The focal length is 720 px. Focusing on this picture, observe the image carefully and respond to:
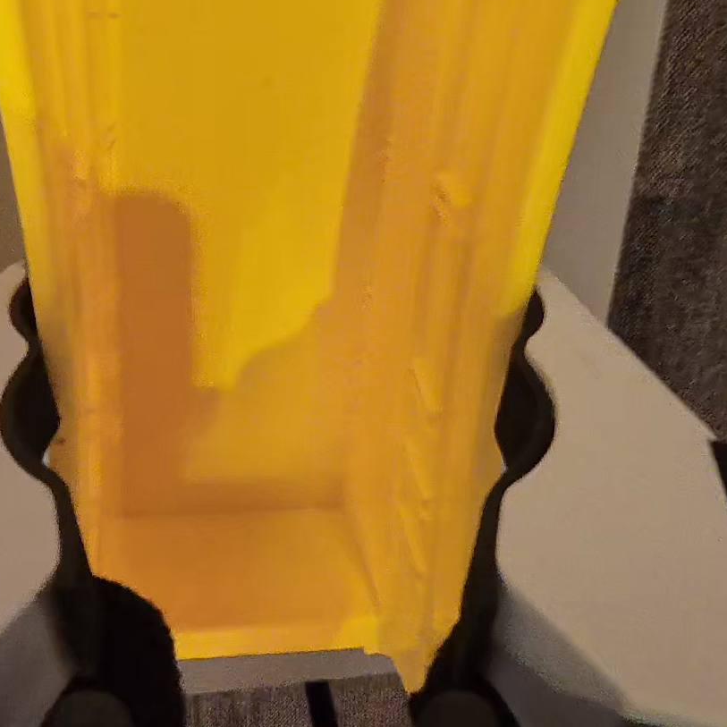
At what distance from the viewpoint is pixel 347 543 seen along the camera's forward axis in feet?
0.806

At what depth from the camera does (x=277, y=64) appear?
194mm

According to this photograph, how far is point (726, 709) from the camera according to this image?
66 mm

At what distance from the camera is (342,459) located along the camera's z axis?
9.90 inches

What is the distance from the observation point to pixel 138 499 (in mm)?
237

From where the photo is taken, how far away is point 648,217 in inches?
41.99

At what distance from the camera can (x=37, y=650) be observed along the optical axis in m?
0.067

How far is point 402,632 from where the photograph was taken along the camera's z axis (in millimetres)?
202

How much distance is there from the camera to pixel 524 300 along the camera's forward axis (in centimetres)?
12.9

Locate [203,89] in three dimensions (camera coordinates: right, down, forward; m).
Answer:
(-0.046, -0.076, 0.192)
